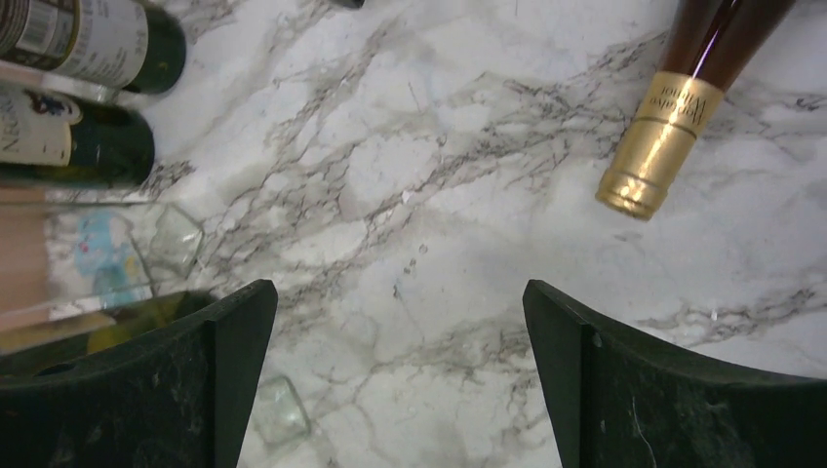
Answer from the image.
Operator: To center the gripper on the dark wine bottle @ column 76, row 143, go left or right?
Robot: left
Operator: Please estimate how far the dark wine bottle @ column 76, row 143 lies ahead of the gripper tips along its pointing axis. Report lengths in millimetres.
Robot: about 163 millimetres
